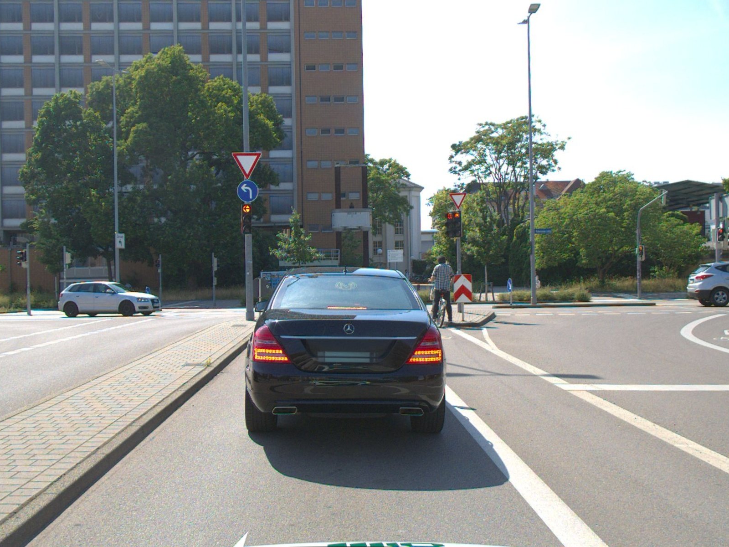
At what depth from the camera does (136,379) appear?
9.37m

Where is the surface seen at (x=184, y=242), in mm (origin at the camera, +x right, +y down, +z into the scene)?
(-14093, -2328, 57196)

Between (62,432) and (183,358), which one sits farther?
(183,358)

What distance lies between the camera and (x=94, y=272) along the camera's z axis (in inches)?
2866

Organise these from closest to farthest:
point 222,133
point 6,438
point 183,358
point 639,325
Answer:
1. point 6,438
2. point 183,358
3. point 639,325
4. point 222,133

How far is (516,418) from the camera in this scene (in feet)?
25.6

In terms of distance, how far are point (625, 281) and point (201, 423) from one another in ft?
180

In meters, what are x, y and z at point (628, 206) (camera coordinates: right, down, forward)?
(17.51, -4.24, 49.26)

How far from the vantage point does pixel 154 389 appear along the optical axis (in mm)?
8568

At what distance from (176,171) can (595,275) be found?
32698 millimetres

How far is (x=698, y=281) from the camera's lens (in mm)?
28638

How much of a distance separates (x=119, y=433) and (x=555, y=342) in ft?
37.5

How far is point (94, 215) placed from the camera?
180 ft

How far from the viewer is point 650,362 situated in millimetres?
12578

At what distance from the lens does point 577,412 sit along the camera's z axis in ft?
26.8

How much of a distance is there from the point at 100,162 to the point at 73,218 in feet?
18.4

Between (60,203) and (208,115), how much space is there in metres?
13.3

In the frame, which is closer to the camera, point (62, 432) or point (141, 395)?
point (62, 432)

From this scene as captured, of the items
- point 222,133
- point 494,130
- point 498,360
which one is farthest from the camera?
point 494,130

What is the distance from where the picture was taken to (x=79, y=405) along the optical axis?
7.60 meters

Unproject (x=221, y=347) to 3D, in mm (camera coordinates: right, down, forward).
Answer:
(-2602, 1280, 13355)

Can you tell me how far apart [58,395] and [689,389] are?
26.4ft

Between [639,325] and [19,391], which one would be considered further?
[639,325]
